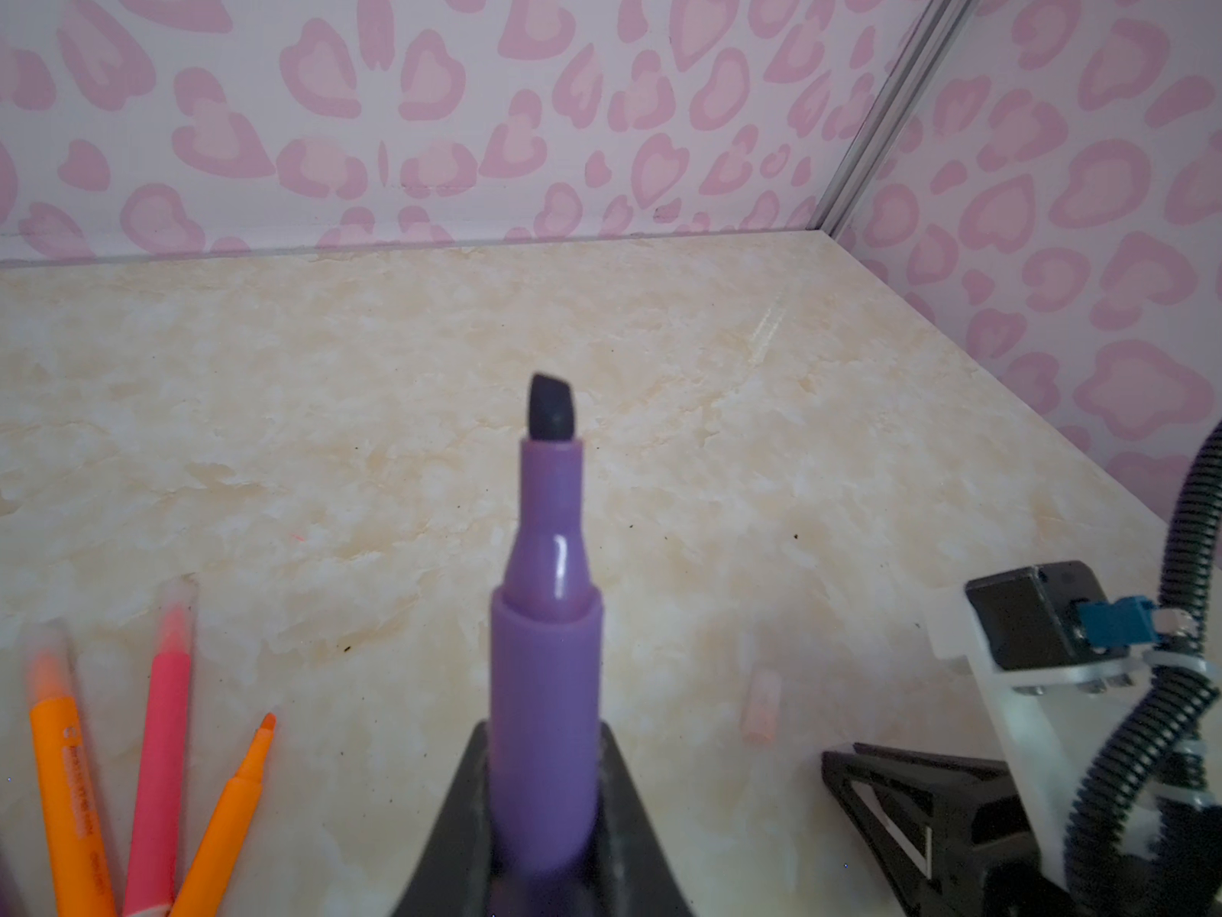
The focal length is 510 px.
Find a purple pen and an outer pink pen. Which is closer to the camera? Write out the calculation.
Purple pen: at (544, 600), depth ≈ 6.1 cm
Outer pink pen: at (163, 750), depth ≈ 21.9 cm
Depths: 6.1 < 21.9
Answer: purple pen
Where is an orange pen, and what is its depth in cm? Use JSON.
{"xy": [71, 816], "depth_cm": 20.0}
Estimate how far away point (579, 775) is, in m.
0.064
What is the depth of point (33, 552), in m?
0.271
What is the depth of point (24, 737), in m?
0.222
